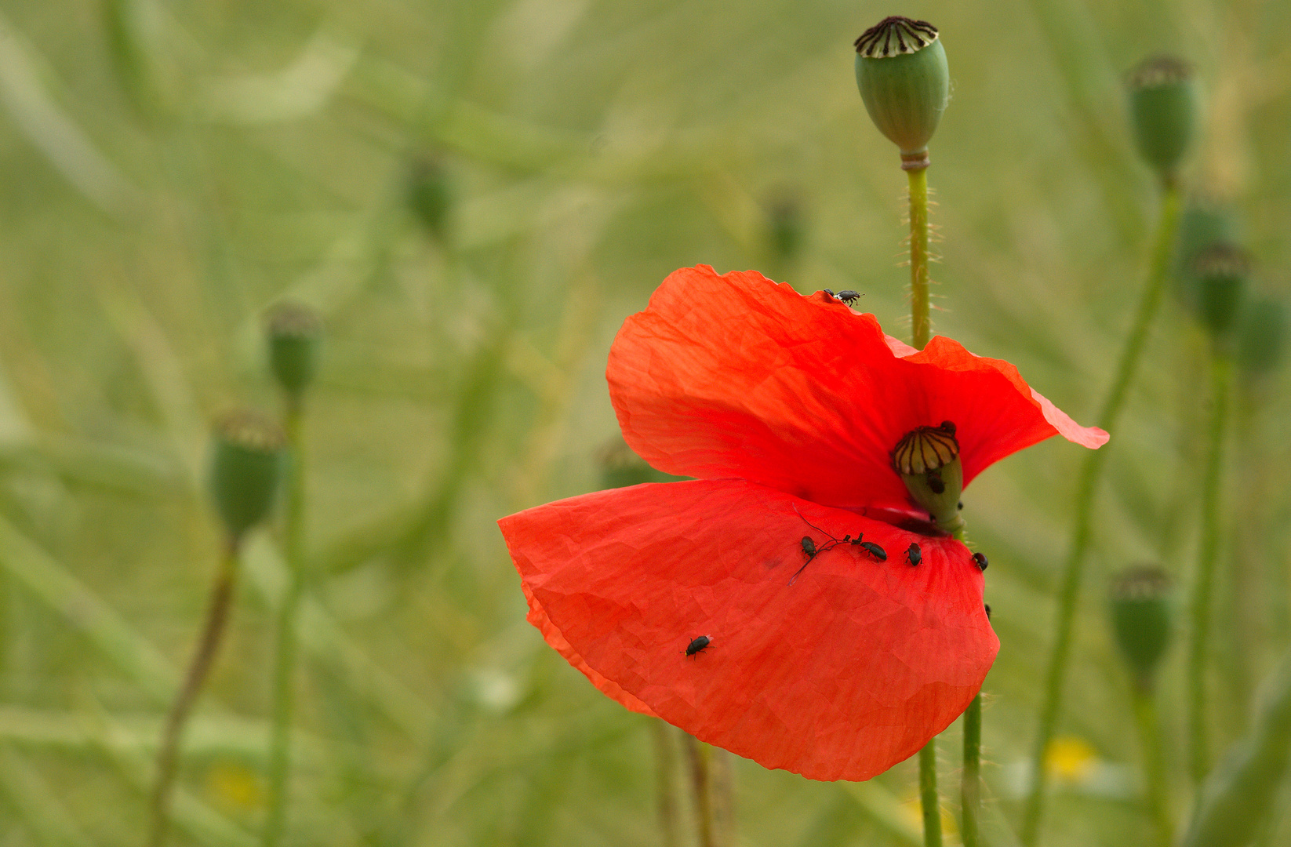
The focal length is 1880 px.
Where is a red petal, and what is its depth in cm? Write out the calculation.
Position in the image: (763, 630)
Edges: (511, 553), (980, 681)
Span in pixels = √((980 − 511)² + (681 − 553)²) = 486 px
Actual span ≈ 4.7 cm
Depth = focal length × actual span / span in pixels = 1880 × 4.7 / 486 = 18.2 cm
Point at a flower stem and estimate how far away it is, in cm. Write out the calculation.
Position in the image: (1207, 571)
Edges: (1192, 776), (1223, 354)
Span in pixels = √((1223 − 1192)² + (776 − 354)²) = 423 px
Actual span ≈ 5.6 cm
Depth = focal length × actual span / span in pixels = 1880 × 5.6 / 423 = 24.9 cm
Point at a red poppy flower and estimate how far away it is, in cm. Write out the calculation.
Position in the image: (753, 514)
Edges: (747, 757), (815, 297)
Span in pixels = √((815 − 747)² + (757 − 297)²) = 465 px
Actual span ≈ 4.6 cm
Depth = focal length × actual span / span in pixels = 1880 × 4.6 / 465 = 18.6 cm
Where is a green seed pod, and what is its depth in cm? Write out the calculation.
Position in the image: (904, 83)
Edges: (893, 17), (917, 168)
Span in pixels = √((917 − 893)² + (168 − 17)²) = 153 px
Actual span ≈ 1.6 cm
Depth = focal length × actual span / span in pixels = 1880 × 1.6 / 153 = 19.7 cm
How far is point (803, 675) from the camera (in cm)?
17.8
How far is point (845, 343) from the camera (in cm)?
18.7
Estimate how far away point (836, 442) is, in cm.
19.6
